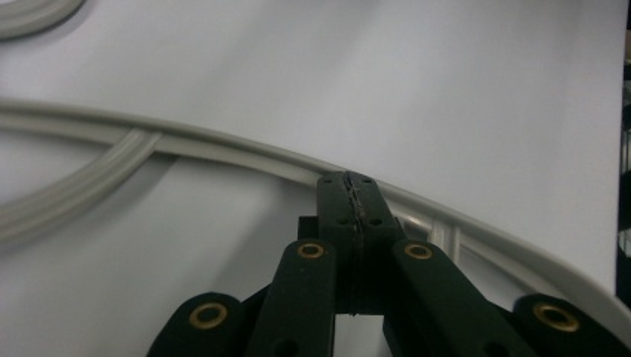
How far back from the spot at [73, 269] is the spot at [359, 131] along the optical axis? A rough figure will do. about 4 centimetres
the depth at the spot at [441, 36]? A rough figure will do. about 16 centimetres
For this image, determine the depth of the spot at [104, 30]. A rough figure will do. about 12 centimetres
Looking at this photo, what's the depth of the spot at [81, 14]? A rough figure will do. about 12 centimetres
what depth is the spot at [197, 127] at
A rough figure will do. about 12 centimetres
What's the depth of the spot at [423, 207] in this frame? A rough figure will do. about 11 centimetres
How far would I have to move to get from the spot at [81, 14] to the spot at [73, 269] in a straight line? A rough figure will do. about 9 centimetres
